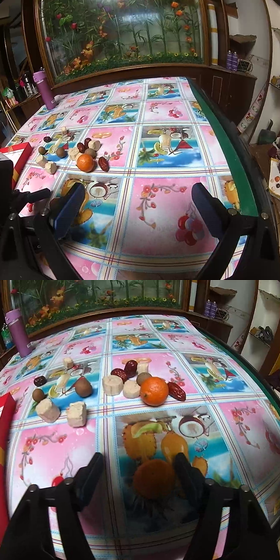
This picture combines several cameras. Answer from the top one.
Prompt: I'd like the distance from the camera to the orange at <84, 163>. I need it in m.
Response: 0.223

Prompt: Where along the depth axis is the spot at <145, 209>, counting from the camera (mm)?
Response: 173

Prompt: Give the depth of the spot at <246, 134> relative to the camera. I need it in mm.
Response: 1070

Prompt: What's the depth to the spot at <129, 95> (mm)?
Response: 507

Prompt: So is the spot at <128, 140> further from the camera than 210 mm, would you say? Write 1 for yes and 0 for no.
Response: 1

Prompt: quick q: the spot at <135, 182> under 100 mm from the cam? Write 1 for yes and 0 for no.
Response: 0

